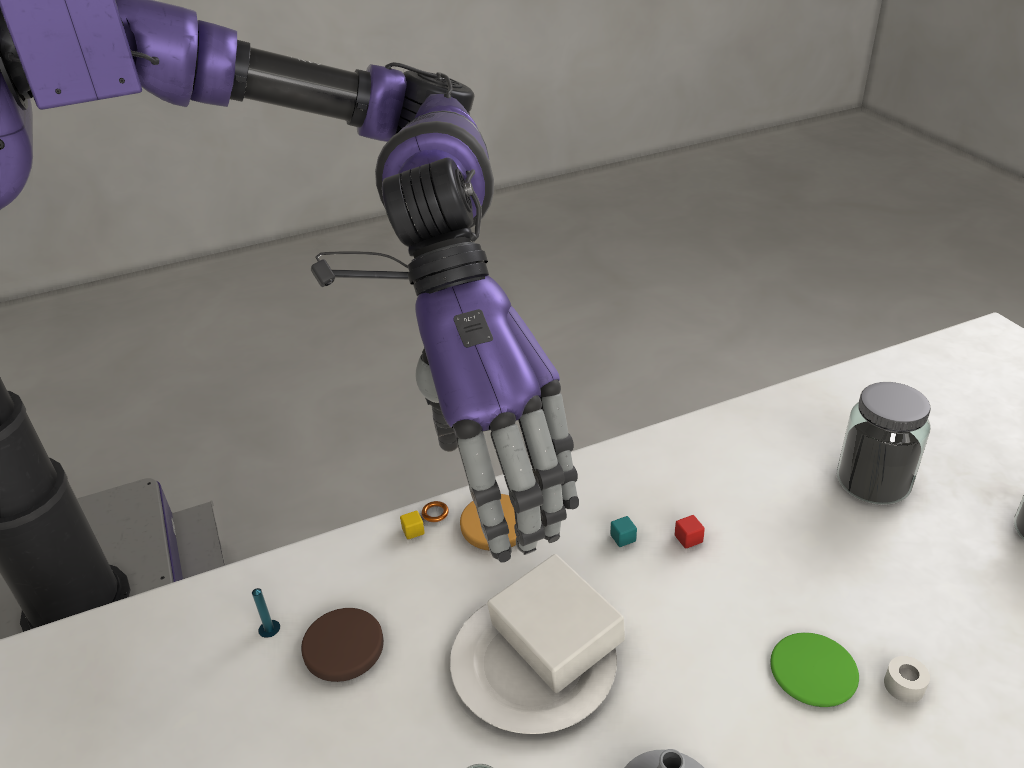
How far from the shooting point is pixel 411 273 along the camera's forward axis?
38.22 inches

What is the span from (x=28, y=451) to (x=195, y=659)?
0.625m

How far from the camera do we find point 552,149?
3.869m

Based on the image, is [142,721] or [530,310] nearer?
[142,721]

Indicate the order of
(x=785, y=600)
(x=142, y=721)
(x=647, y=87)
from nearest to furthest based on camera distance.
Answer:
(x=142, y=721)
(x=785, y=600)
(x=647, y=87)

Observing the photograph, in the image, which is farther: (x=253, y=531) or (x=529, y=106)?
(x=529, y=106)

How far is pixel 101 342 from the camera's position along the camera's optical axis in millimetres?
3036

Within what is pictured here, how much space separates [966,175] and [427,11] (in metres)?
2.361

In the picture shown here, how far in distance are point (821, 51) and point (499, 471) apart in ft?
9.611

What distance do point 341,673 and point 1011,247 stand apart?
123.28 inches

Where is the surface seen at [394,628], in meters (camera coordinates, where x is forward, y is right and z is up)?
(1.112, -0.149, -0.310)

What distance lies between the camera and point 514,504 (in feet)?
3.039

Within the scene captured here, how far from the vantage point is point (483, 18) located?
3.429 meters

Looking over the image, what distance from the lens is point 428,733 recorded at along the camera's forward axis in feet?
3.262

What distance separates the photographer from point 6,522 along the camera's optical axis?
149.5 centimetres

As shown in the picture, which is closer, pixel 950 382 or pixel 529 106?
pixel 950 382

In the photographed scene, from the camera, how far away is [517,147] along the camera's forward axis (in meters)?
3.795

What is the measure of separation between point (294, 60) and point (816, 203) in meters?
2.817

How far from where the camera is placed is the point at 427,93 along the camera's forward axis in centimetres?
132.6

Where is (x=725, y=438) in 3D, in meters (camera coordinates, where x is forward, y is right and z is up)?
(1.369, 0.333, -0.085)

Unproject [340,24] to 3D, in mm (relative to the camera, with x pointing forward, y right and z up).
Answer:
(3230, -632, 1324)

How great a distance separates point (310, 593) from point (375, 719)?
217 mm

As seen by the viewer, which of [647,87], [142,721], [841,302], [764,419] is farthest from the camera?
[647,87]
